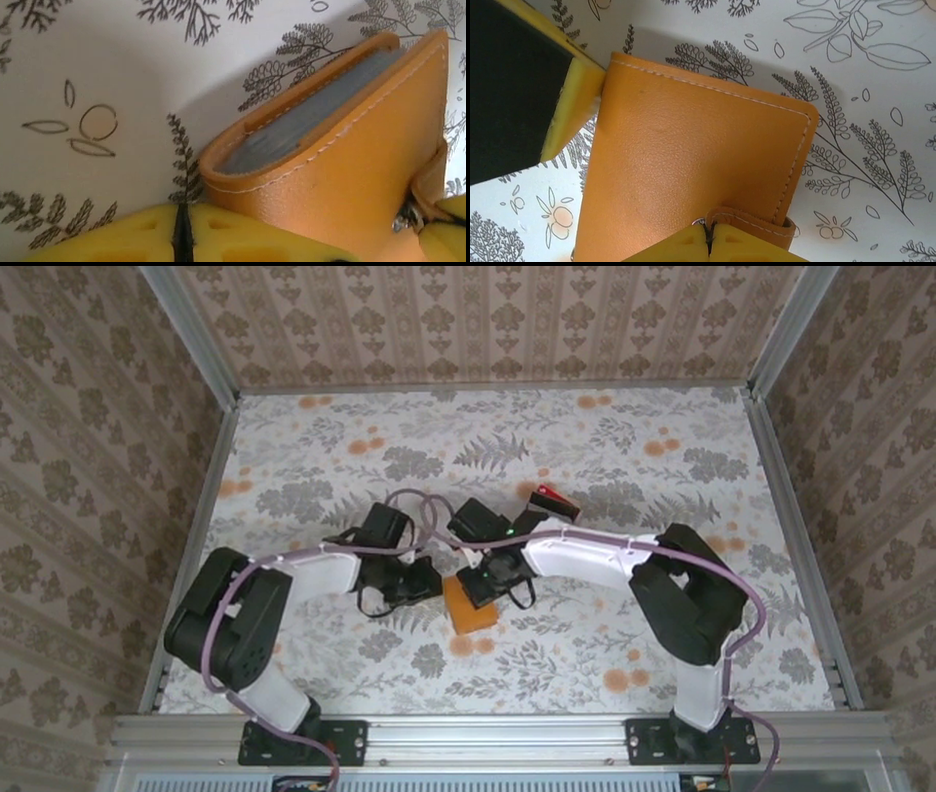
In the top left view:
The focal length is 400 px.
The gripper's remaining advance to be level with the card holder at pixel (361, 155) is 0.3 in.
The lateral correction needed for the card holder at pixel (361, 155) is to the right.
